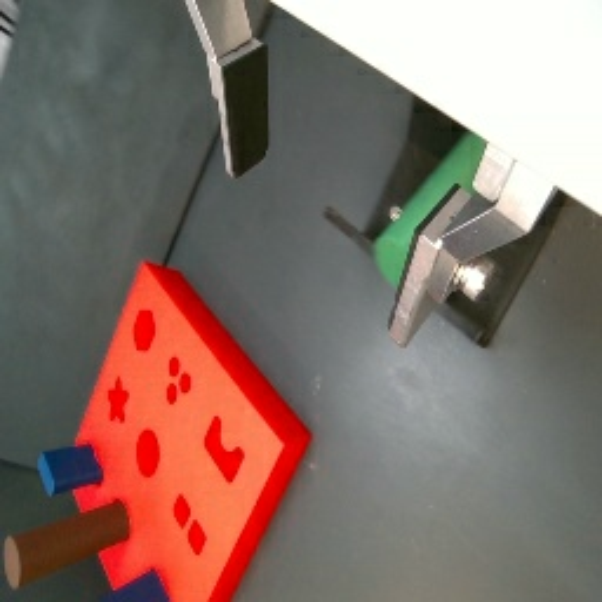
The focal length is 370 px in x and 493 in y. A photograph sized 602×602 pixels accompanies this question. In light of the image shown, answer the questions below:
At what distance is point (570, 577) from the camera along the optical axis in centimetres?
23.5

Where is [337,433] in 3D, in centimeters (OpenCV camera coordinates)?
(3.8, 8.6, 32.4)

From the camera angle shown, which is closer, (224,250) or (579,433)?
(579,433)

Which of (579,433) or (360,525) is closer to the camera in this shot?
(579,433)

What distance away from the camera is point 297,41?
0.382 metres

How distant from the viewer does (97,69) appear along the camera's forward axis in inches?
15.10

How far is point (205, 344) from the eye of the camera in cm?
34.7

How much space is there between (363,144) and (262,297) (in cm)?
14.8

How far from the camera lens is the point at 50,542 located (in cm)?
31.9

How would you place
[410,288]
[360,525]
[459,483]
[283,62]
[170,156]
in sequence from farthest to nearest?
[170,156], [283,62], [360,525], [459,483], [410,288]

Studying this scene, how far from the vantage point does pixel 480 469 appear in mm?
265

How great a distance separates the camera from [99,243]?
431mm

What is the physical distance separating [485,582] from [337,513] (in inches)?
4.54

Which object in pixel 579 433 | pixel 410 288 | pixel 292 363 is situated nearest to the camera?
pixel 410 288

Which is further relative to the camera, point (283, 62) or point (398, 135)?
point (283, 62)

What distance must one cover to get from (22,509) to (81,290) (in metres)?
0.213

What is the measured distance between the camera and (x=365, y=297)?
1.054 ft

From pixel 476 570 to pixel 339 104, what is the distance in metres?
0.312

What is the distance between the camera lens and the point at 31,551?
305mm

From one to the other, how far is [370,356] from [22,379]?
430 mm

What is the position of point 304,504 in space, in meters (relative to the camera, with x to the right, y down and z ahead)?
(0.010, 0.137, 0.334)

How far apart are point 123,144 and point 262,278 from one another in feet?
0.644

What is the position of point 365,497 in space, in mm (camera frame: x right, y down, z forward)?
(60, 121, 306)
